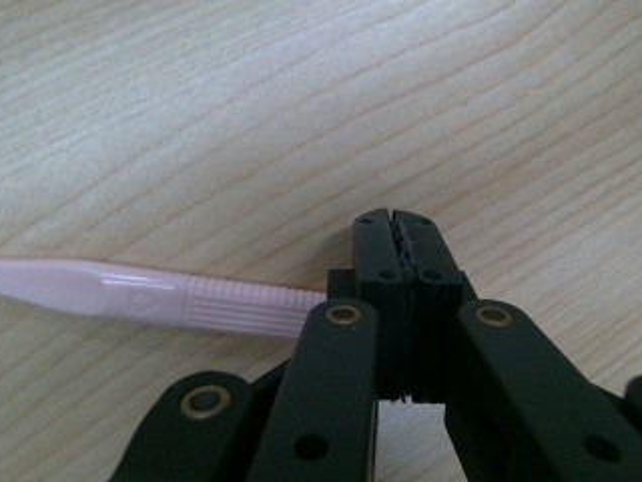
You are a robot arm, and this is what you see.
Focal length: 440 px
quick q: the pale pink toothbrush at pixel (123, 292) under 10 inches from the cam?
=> Yes.
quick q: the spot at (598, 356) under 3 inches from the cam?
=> No.
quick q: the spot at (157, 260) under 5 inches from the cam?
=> Yes.
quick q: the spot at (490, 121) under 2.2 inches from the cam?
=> No.
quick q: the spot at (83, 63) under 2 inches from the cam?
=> No.
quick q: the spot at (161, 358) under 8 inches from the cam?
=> Yes.
